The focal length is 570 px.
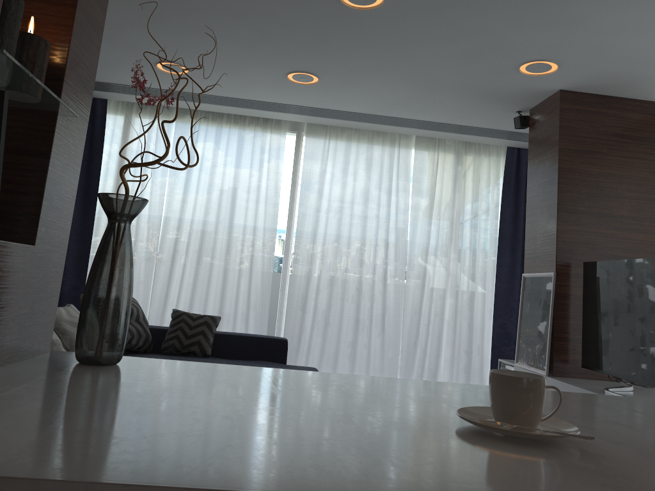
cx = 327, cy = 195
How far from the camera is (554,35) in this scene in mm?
3356

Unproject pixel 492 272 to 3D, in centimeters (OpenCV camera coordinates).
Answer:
(165, 77, 563)

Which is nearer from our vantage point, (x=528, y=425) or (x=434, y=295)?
(x=528, y=425)

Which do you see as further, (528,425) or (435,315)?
(435,315)

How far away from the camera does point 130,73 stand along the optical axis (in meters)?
4.67

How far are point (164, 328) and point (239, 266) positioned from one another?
39.2 inches

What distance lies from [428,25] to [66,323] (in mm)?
2772

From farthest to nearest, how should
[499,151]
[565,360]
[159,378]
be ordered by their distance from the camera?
1. [499,151]
2. [565,360]
3. [159,378]

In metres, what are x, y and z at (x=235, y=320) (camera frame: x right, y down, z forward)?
(-0.87, 1.19, 5.34)

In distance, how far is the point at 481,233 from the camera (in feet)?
18.7

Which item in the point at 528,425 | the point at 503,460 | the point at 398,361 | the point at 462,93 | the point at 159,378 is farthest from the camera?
the point at 398,361

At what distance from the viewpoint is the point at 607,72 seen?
12.5 ft

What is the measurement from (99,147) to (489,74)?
143 inches

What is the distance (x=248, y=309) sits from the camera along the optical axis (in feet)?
17.5

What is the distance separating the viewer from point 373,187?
5.68 meters

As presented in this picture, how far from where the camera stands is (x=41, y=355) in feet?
3.82

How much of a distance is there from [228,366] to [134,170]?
4.56 meters

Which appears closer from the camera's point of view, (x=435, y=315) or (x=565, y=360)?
(x=565, y=360)

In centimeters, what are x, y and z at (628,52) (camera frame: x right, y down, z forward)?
(185, -88, 348)

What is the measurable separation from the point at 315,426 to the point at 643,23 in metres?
3.20

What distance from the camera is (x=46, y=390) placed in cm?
85

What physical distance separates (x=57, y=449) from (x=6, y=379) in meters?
0.40

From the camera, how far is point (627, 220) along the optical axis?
4.06 m
